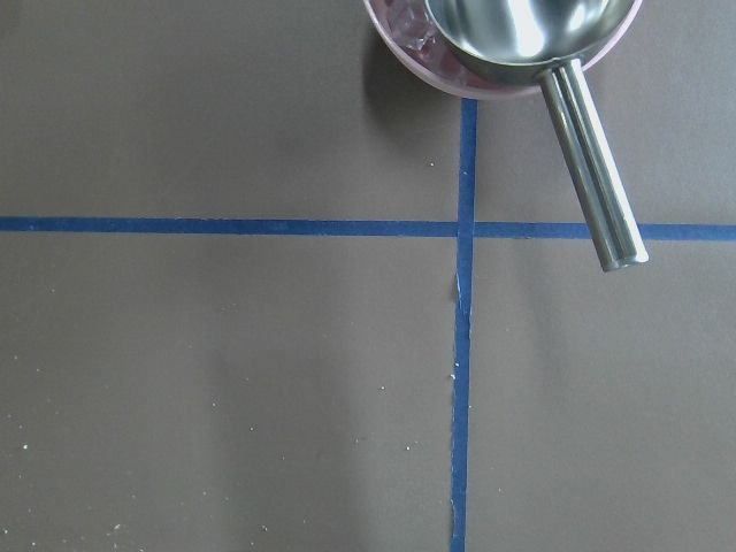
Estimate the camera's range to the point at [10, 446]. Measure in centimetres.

That's 36.1 centimetres.

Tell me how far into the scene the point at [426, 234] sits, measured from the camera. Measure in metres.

Somewhere near 0.341 metres.

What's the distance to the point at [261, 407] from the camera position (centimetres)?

35.1 centimetres from the camera.

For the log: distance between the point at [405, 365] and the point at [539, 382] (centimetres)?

Approximately 8.7 centimetres.

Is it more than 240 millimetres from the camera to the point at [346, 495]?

yes

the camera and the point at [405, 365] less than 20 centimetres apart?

no

